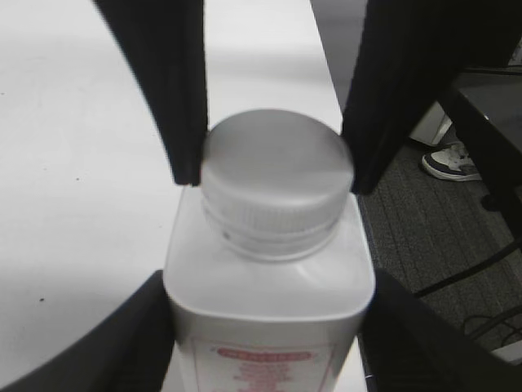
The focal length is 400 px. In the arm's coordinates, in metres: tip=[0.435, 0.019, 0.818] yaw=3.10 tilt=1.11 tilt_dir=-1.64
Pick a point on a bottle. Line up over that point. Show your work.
Bottle: pixel (269, 278)
Going straight down, the gripper lands at: (270, 301)
Gap right in the picture: about -0.003 m
Gap up in the picture: about -0.005 m (measured in the arm's xy plane; from this camera angle, the point appears above the landing spot)
Picture right, in the arm's axes = (cos(yaw), sin(yaw)) = (cos(3.10), sin(3.10)) = (-0.999, 0.042)
Picture up, in the arm's axes = (-sin(yaw), cos(yaw)) = (-0.042, -0.999)
Move = gap right * picture right + gap up * picture up = -0.003 * (-0.999, 0.042) + (-0.005) * (-0.042, -0.999) = (0.003, 0.005) m
Goal = tip + move = (0.435, 0.019) + (0.003, 0.005) = (0.438, 0.024) m
Length of the move = sqrt(0.003^2 + 0.005^2) = 0.006 m
Lined up to begin with (within 0.02 m)? 0.006 < 0.02, so yes
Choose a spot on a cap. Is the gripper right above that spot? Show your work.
Cap: pixel (278, 175)
Going straight down, the gripper lands at: (270, 301)
Gap right in the picture: about -0.002 m
Gap up in the picture: about 0.009 m
Picture right, in the arm's axes = (cos(yaw), sin(yaw)) = (cos(3.10), sin(3.10)) = (-0.999, 0.042)
Picture up, in the arm's axes = (-sin(yaw), cos(yaw)) = (-0.042, -0.999)
Move = gap right * picture right + gap up * picture up = -0.002 * (-0.999, 0.042) + 0.009 * (-0.042, -0.999) = (0.002, -0.009) m
Goal = tip + move = (0.435, 0.019) + (0.002, -0.009) = (0.437, 0.010) m
Length of the move = sqrt(0.002^2 + (-0.009)^2) = 0.009 m
Lined up (within 0.02 m)? 0.009 < 0.02, so yes
